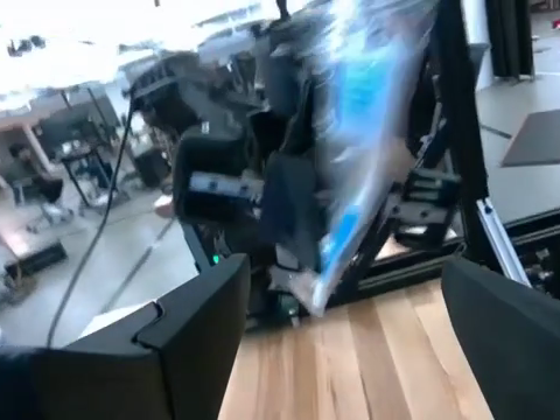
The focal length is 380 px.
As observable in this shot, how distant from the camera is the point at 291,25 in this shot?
0.274m

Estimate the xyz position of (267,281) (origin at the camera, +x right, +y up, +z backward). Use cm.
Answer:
(-1.8, -11.5, -60.7)

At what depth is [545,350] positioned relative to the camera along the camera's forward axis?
0.062 metres

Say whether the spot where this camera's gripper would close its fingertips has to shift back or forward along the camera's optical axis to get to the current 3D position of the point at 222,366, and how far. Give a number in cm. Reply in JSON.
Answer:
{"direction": "back", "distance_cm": 2.3}

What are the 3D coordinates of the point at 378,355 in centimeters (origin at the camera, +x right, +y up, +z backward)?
(12.9, -18.9, -47.9)

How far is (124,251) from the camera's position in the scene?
388.4 cm

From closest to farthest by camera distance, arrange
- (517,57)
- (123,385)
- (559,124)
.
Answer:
(123,385) → (559,124) → (517,57)

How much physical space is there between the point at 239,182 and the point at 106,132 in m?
5.392

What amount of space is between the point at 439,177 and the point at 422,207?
0.073 ft

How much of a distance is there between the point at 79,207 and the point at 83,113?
3.922 feet

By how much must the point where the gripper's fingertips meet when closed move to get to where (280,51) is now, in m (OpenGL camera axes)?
(-0.019, 0.138, -0.174)

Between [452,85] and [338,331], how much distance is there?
37.2cm

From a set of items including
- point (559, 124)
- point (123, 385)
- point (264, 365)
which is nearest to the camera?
point (123, 385)

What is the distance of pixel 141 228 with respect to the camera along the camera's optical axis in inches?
175.78

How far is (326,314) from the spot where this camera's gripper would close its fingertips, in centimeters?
50.9

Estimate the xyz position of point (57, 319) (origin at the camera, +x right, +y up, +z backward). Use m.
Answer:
(-1.648, -0.815, -2.945)

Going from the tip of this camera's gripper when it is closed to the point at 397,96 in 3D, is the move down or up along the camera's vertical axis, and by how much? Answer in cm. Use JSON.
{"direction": "up", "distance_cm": 5.1}

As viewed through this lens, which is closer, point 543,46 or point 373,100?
point 373,100

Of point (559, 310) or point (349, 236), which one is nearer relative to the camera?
point (559, 310)

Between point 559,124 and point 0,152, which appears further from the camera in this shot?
point 0,152

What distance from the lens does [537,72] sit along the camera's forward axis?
4.803 metres

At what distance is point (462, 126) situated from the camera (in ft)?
1.593

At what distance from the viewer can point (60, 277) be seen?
3.795 meters

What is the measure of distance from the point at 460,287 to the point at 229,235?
1.540 ft

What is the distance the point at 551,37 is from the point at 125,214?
249.35 inches

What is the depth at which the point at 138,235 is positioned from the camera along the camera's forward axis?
4231mm

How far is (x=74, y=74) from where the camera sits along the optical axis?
4787 mm
